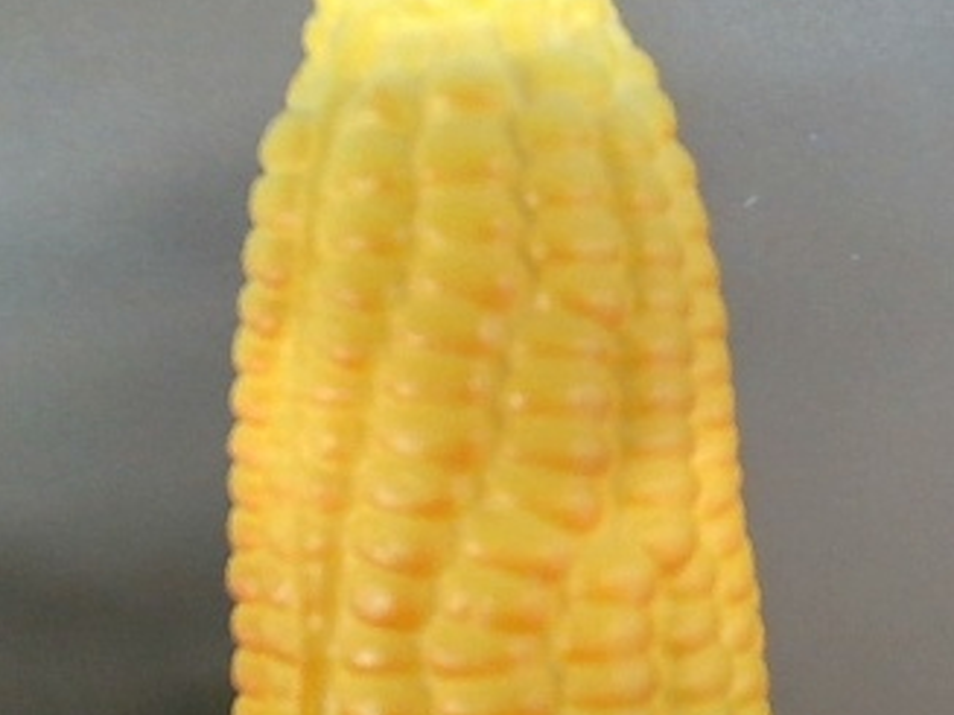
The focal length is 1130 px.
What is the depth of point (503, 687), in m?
0.088
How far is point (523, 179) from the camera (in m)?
0.092
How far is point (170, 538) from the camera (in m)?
0.370
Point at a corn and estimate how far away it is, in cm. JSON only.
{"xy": [479, 555], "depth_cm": 8.8}
